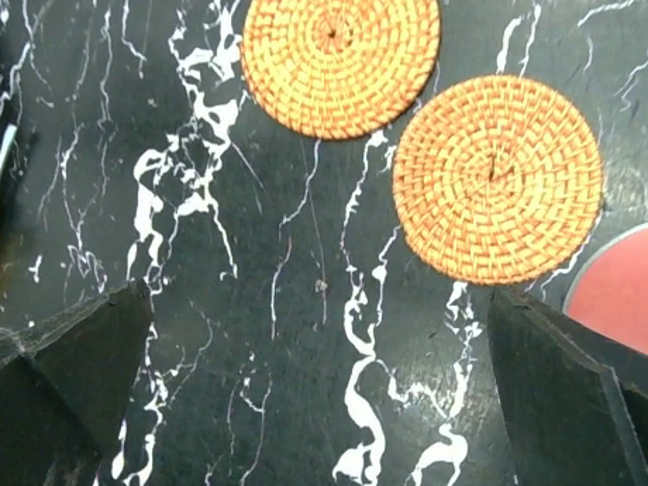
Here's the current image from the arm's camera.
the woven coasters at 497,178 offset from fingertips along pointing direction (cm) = 11.8
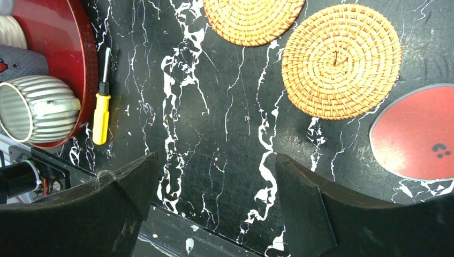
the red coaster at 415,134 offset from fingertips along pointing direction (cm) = 3.8
